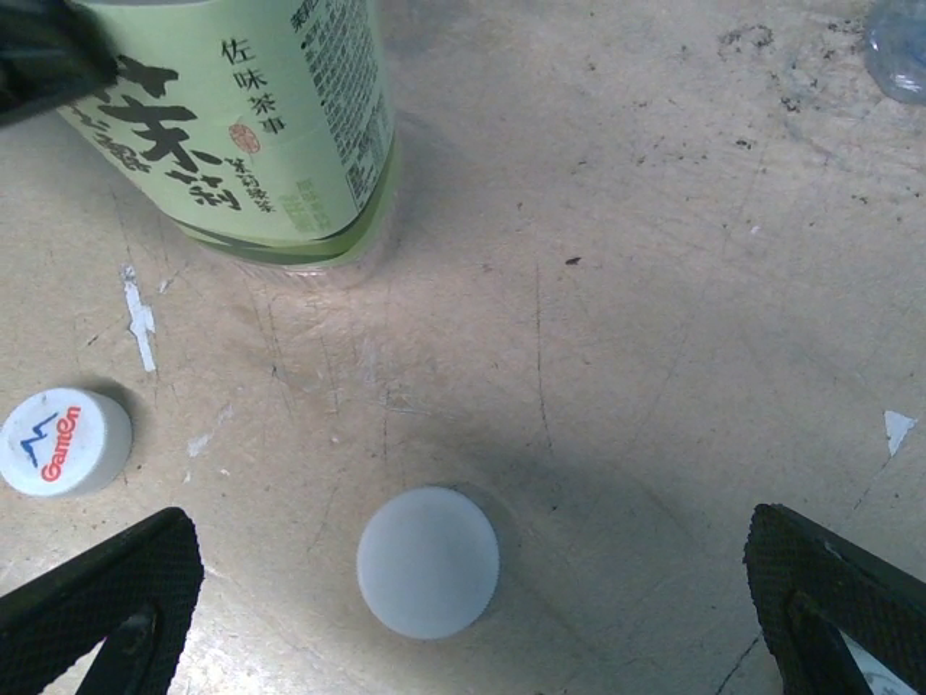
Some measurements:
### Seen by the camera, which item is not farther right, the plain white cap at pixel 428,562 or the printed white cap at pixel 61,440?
the printed white cap

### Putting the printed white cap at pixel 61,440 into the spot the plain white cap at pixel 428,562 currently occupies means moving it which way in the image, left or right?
right

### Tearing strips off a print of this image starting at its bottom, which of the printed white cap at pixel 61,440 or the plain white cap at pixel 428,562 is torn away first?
the plain white cap

